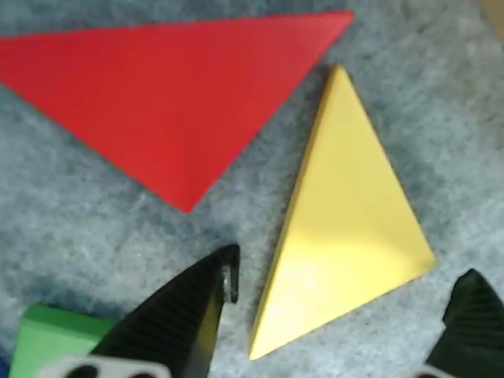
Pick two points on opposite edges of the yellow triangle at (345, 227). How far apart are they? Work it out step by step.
Physical size ≈ 4.9 cm
Opposite edges: (287, 210), (433, 254)
Apparent size = √((433 − 287)² + (254 − 210)²) = 152 px
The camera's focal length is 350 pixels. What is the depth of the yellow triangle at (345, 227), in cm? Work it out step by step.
Depth = focal length × physical size ÷ apparent size = 350 × 4.9 ÷ 152 = 11.3 cm
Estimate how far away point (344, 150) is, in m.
0.099
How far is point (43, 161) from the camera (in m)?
0.103
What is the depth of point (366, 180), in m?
0.103
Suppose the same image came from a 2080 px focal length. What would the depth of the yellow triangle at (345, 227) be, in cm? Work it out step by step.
Depth = focal length × physical size ÷ apparent size = 2080 × 4.9 ÷ 152 = 67.1 cm
